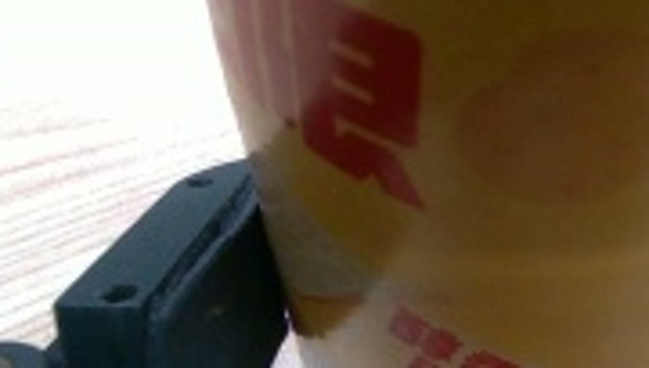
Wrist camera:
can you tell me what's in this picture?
a close, blurry view of a yellowish-brown item with red markings, with a dark gripper finger right up against its left side.
Find the distance between the spot at (481, 340) and the spot at (575, 59). (in cm)
3 cm
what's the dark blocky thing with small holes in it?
looks like a gripper finger
How far does the camera sit from the can near (593, 117)? (in cm)
5 cm
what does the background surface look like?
it's a very bright, washed-out surface with faint reddish streaks, maybe wood grain.
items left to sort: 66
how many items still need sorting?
66 items
